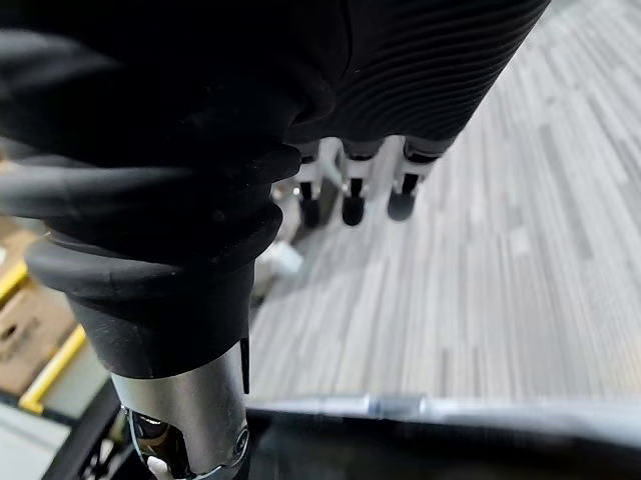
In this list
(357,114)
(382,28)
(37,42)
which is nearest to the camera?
(37,42)

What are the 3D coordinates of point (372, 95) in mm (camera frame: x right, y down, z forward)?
(15, -40, 78)

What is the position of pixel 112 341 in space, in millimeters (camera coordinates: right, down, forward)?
(-41, 19, 63)

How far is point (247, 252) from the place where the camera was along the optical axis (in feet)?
0.218

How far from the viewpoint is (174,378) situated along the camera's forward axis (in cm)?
7.2

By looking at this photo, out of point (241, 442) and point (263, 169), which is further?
point (241, 442)

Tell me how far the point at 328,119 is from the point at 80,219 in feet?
0.214

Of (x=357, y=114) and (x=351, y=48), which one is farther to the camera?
(x=357, y=114)

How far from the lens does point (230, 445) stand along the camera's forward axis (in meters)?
0.095

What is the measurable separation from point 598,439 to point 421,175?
0.181 metres

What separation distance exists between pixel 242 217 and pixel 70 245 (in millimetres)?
31

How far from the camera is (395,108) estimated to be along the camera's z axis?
8.3 centimetres

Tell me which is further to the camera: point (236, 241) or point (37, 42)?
point (236, 241)

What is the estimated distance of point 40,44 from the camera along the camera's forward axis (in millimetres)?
35

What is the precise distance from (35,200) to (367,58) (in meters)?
0.067

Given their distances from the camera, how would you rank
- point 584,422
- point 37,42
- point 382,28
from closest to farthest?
point 37,42
point 382,28
point 584,422

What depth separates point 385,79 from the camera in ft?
0.240

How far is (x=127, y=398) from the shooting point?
0.073m

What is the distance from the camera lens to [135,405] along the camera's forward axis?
0.074m

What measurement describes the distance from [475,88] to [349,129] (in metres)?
0.033

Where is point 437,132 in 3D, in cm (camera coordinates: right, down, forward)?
(3.8, -3.7, 9.3)

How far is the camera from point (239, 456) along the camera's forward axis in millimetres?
100

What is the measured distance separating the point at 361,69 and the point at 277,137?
27 millimetres
